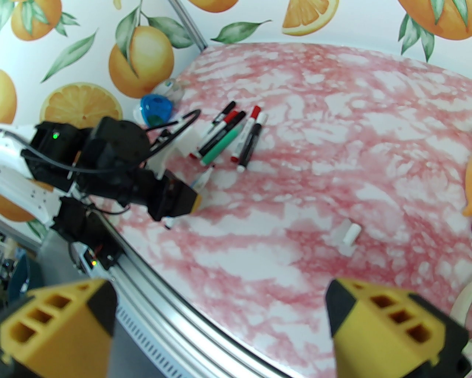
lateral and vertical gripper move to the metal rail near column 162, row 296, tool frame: left by 10.6 centimeters / down by 27.7 centimeters
